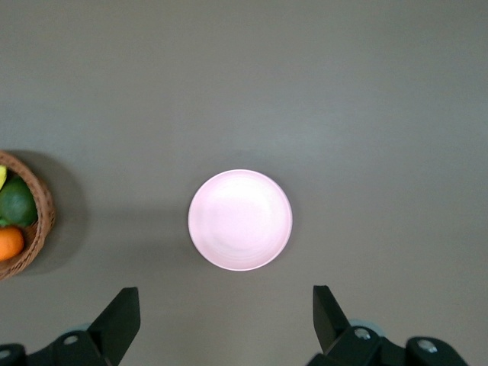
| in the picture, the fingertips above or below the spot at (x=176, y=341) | above |
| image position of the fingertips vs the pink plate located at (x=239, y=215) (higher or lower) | lower |
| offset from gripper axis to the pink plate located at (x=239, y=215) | 3mm right, 49mm down |
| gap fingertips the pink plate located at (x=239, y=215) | 415mm |
